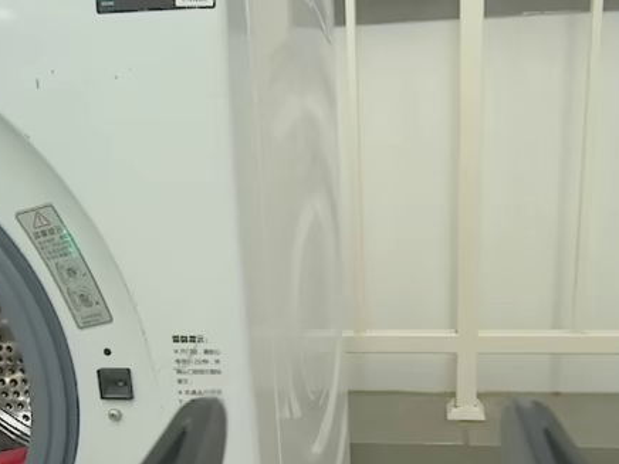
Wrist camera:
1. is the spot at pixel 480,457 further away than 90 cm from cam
Yes
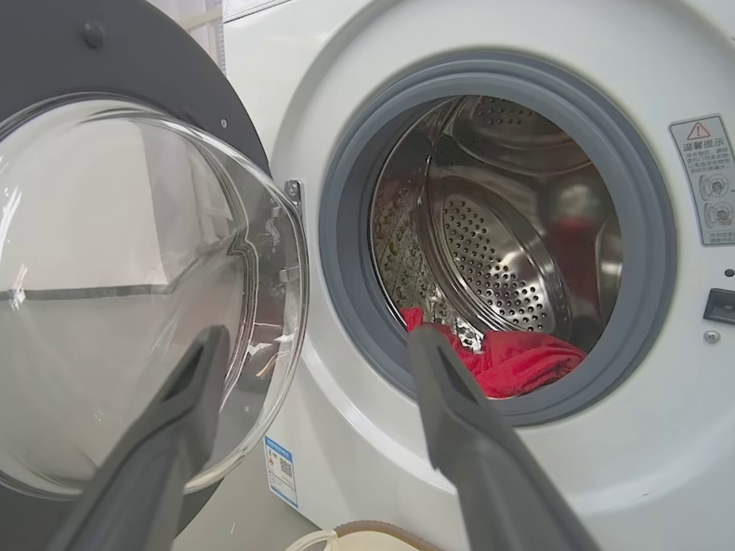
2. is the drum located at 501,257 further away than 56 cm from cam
Yes
